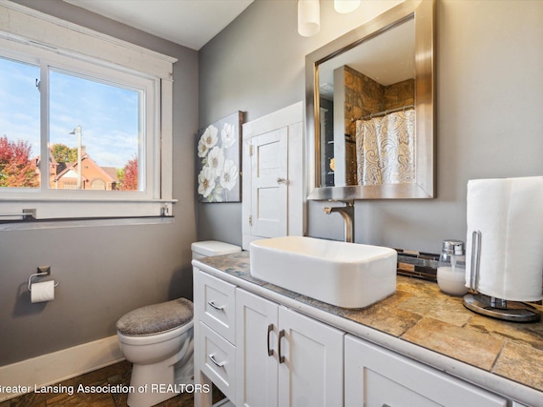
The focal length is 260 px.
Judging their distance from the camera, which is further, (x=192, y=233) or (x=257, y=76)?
(x=192, y=233)

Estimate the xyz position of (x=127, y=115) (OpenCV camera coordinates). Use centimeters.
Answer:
(-113, -69, 206)

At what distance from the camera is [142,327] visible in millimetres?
1457

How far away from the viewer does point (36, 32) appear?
163 centimetres

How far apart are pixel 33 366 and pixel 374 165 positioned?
227 cm

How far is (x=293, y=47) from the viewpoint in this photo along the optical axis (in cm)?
148

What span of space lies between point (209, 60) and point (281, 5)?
86 cm

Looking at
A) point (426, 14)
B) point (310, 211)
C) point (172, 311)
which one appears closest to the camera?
point (426, 14)

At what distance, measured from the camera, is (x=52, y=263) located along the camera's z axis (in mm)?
1680

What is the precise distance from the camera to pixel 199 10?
1.82 m

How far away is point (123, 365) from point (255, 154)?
1735 millimetres

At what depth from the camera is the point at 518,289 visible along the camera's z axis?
0.64 meters

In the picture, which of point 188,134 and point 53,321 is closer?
point 53,321

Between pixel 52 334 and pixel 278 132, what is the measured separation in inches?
75.5

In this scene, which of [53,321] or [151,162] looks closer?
[53,321]

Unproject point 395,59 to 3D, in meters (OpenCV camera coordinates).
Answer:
(0.49, -0.57, 1.05)

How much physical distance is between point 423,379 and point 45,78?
7.95 ft

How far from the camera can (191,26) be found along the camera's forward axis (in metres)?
1.98

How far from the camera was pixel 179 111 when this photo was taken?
2222 millimetres

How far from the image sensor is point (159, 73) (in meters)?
2.10

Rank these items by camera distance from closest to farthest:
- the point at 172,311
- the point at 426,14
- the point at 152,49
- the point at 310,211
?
the point at 426,14 → the point at 310,211 → the point at 172,311 → the point at 152,49

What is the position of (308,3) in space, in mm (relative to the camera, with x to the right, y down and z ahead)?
(159, -861, 1139)

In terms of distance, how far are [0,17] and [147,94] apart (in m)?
0.85
